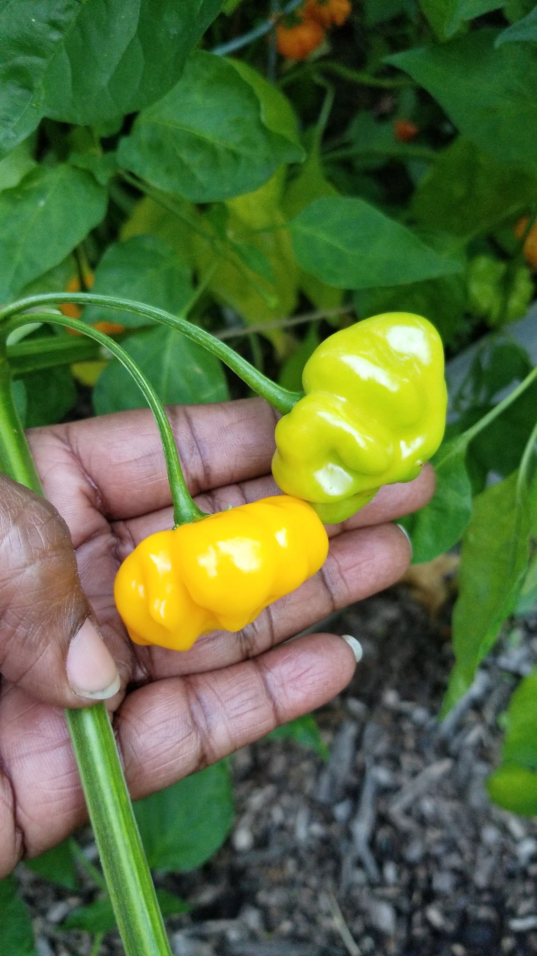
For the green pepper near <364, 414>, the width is 3.5 cm.
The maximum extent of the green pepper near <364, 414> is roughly 5.0 cm.
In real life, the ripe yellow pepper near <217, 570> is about 4.9 cm long.
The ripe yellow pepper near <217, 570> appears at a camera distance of 23.4 cm.
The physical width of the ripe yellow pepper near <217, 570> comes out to 2.6 cm.
